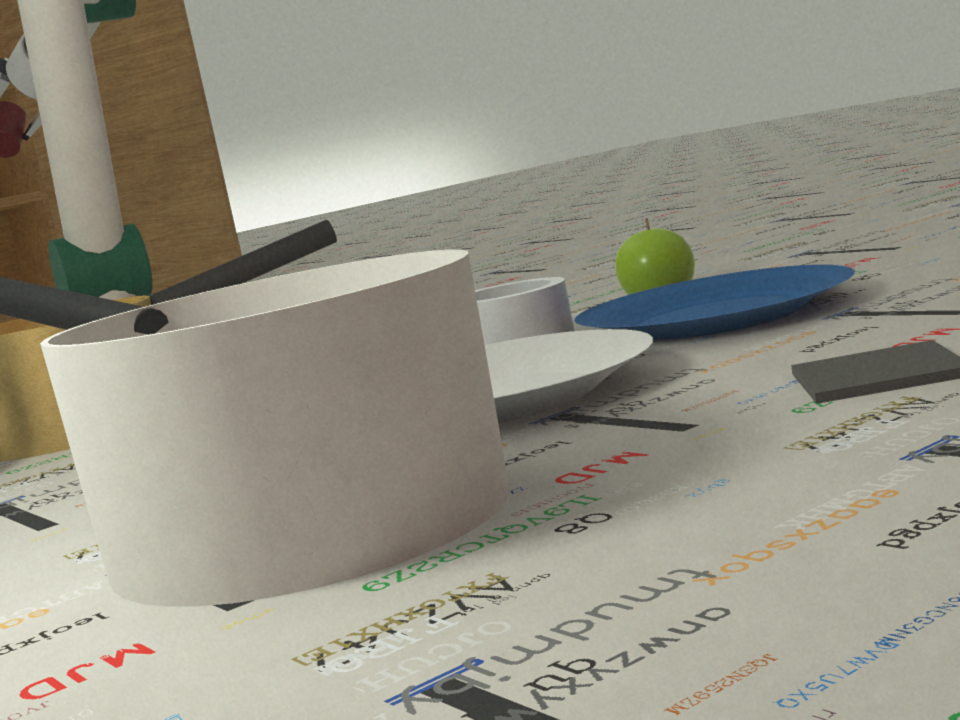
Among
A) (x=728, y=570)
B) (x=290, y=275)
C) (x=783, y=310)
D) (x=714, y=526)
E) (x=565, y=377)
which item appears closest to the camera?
(x=728, y=570)

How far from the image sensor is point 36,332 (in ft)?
3.223

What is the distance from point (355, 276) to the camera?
705 millimetres

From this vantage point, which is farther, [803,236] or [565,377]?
[803,236]

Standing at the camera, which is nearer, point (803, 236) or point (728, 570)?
point (728, 570)

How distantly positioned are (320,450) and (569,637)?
0.481 ft

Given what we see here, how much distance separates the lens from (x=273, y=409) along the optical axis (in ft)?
1.724

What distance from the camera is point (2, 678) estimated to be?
0.507 m

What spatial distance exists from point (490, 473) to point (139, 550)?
15.6 cm

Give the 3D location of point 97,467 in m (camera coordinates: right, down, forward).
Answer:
(-0.163, 0.046, 0.560)

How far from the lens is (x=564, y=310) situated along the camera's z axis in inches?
39.90

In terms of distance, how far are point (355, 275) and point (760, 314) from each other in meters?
0.338

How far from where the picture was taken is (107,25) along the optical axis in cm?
252.8

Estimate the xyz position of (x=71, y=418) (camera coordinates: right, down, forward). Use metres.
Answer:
(-0.176, 0.025, 0.567)

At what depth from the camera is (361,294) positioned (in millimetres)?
534

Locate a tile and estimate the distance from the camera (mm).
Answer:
(877,371), 695 mm

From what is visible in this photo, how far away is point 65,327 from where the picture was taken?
0.726 m

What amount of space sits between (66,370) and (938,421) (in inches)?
15.20
